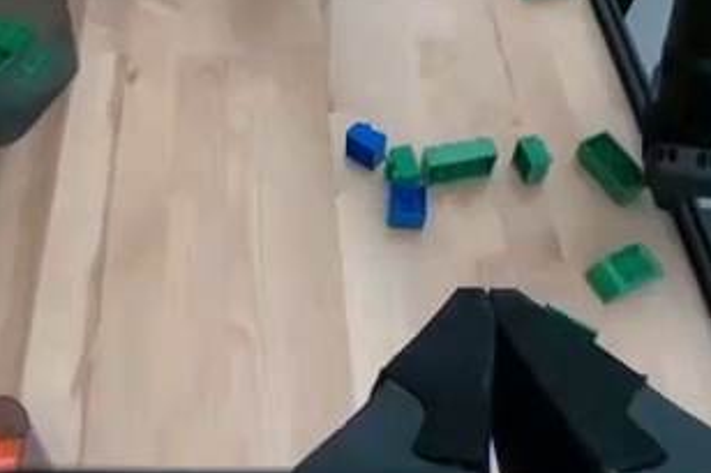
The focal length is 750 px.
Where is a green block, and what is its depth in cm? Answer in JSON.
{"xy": [629, 271], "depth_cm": 62.2}
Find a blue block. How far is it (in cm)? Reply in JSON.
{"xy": [365, 141], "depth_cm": 65.3}
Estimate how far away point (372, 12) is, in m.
0.79
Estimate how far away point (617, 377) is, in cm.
7.6
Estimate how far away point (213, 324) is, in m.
0.57
